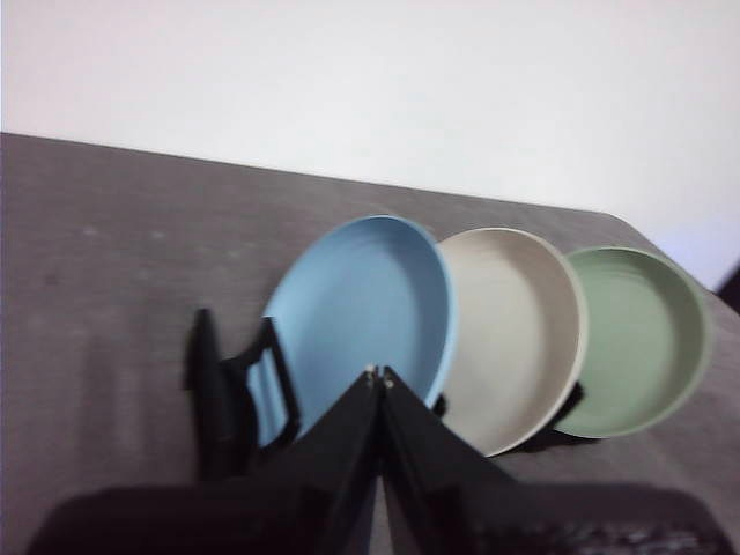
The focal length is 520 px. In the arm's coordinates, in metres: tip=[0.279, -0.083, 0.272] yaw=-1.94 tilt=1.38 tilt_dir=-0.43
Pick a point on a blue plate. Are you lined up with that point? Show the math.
Blue plate: at (360, 306)
Spot straight below the gripper: below the image
Gap right in the image ≈ 0.033 m
Gap up in the image ≈ 0.249 m
Image right, in the arm's axes = (cos(yaw), sin(yaw)) = (cos(-1.94), sin(-1.94)) = (-0.361, -0.933)
Image up, in the arm's axes = (-sin(yaw), cos(yaw)) = (0.933, -0.361)
Move = gap right × image right + gap up × image up = 0.033 × (-0.361, -0.933) + 0.249 × (0.933, -0.361) = (0.220, -0.121) m
Goal = tip + move = (0.279, -0.083) + (0.220, -0.121) = (0.499, -0.204) m
Length of the move = √(0.220² + (-0.121)²) = 0.251 m
Lined up (within 0.02 m)? 0.251 ≥ 0.02, so no
